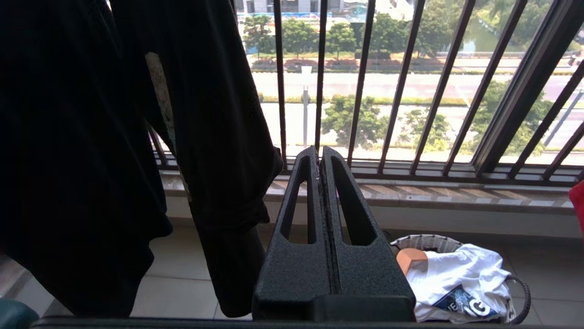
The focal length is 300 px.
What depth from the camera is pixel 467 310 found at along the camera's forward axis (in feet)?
2.47

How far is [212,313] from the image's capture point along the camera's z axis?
1.20 metres

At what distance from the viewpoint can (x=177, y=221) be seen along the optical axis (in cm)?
146.5

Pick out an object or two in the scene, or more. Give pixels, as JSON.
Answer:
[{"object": "white cloth", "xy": [456, 278]}]

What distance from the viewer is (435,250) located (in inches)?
37.78

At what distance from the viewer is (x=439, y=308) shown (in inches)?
30.81

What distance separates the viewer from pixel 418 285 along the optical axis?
849 millimetres
